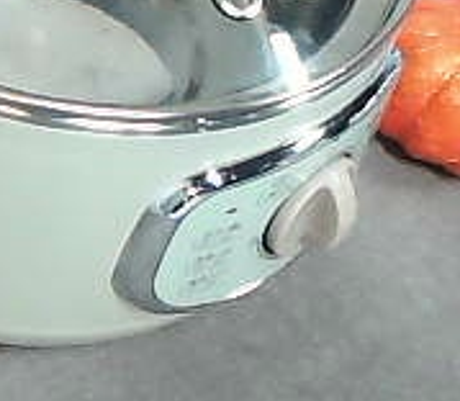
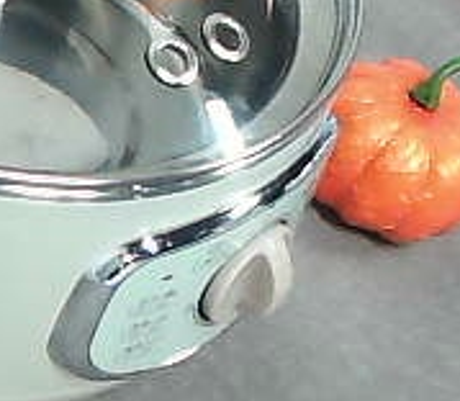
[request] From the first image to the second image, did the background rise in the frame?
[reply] no
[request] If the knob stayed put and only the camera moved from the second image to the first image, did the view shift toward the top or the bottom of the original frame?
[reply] the bottom
